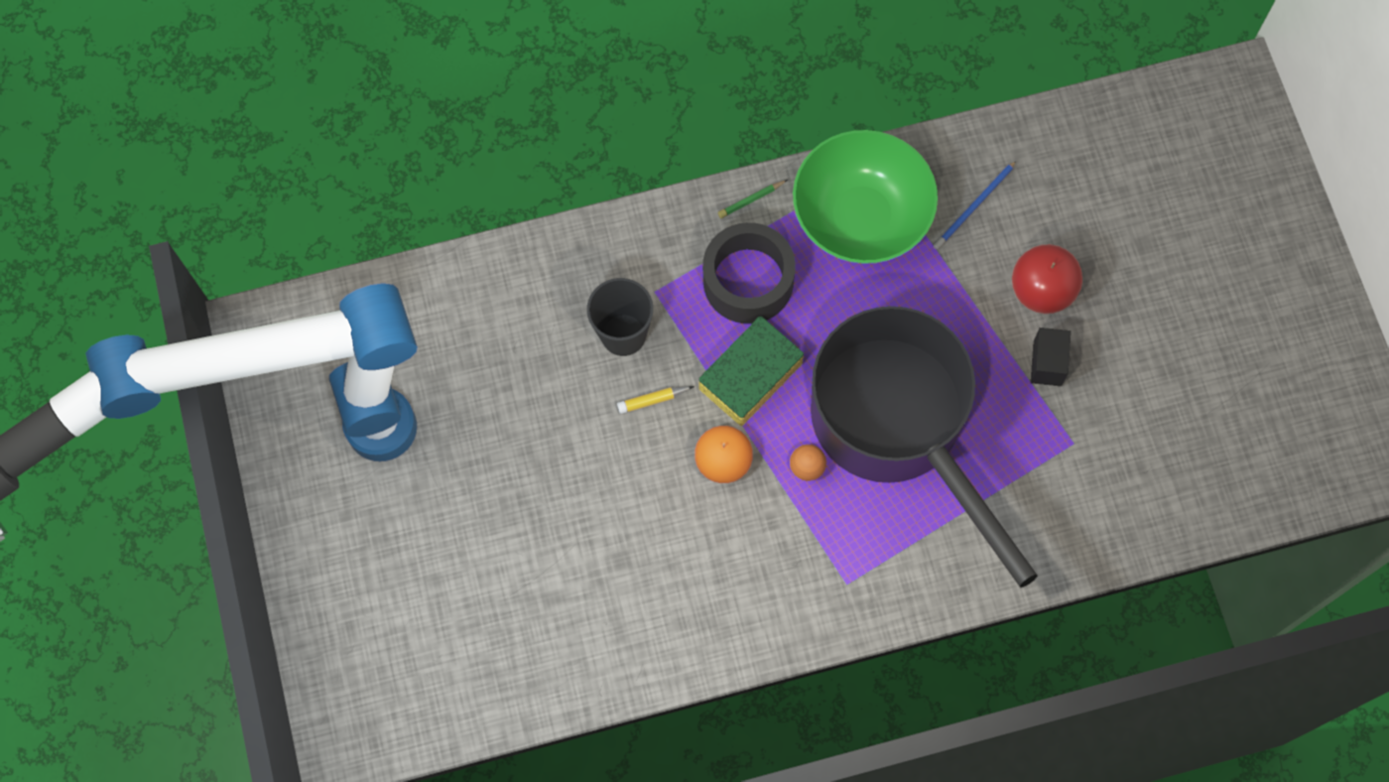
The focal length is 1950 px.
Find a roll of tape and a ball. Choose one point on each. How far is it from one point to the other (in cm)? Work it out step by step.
Roll of tape: at (748, 241), depth ≈ 216.1 cm
Ball: at (808, 462), depth ≈ 206.5 cm
Gap across the image ≈ 24.9 cm
Depth gap = 216.1 − 206.5 = 9.6 cm
Straight-line distance = √(gap across the image² + depth gap²) = √(24.9² + 9.6²) = 26.7 cm
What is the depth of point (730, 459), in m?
2.053
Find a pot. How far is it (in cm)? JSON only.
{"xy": [902, 409], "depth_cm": 211.9}
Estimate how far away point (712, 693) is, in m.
2.031
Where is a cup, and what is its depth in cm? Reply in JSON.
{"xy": [620, 315], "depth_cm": 215.8}
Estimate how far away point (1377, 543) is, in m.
2.307
